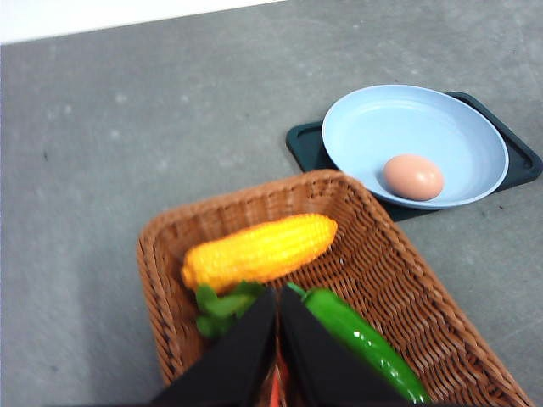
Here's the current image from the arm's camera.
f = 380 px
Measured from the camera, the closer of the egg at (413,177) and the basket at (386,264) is the basket.
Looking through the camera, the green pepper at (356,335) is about 28 centimetres away.
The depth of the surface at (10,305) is 32 centimetres.
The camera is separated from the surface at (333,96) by 54 centimetres.
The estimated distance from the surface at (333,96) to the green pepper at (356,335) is 36 centimetres.
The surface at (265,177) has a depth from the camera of 43 centimetres.
